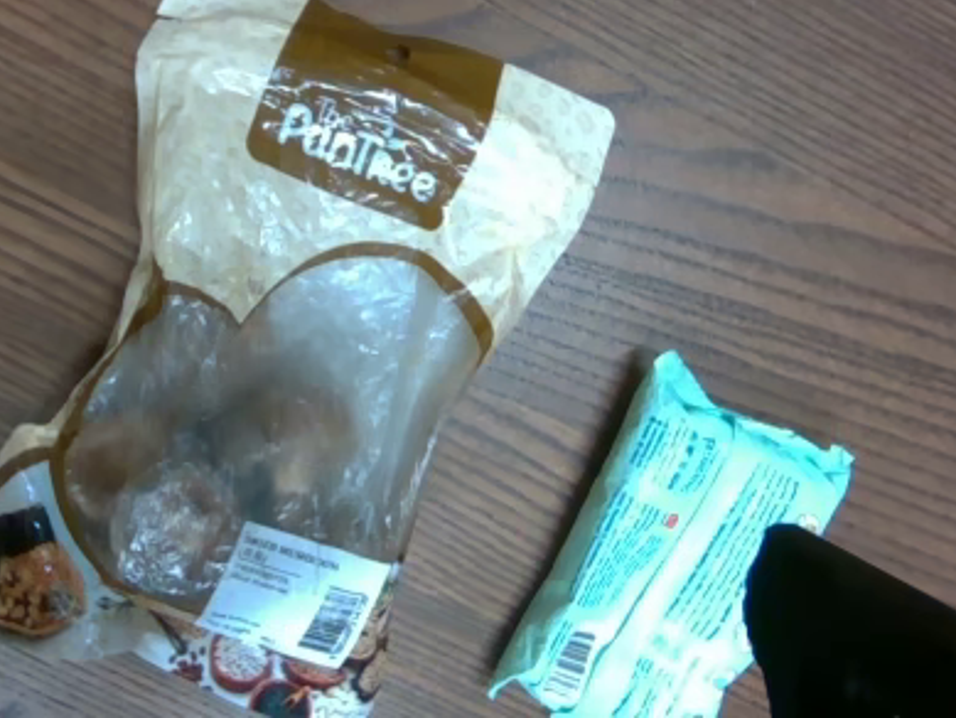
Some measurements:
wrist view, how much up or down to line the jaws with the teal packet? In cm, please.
down: 15.4
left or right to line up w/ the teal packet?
right
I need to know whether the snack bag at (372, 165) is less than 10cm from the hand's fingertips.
no
